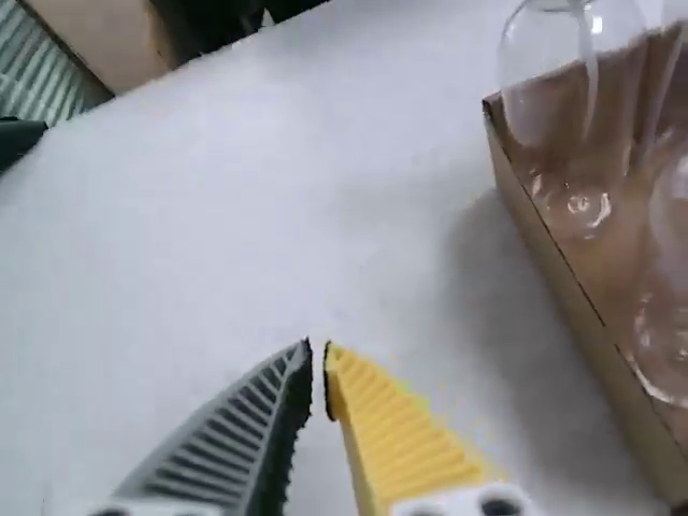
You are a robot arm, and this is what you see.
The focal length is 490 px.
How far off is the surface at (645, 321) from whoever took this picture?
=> Maybe 6.4in.
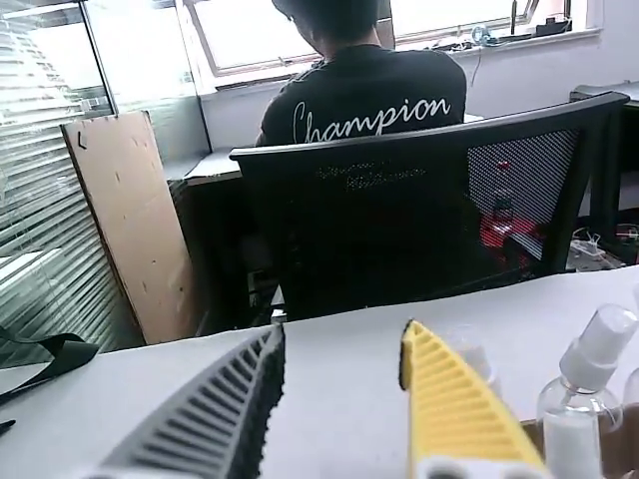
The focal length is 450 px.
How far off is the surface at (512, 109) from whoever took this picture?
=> Maybe 78.5in.
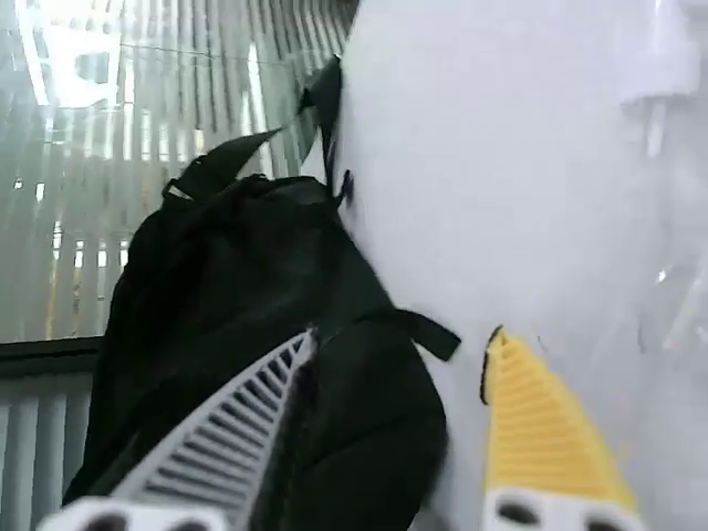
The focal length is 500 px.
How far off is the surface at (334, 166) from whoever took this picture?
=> Maybe 13.9in.
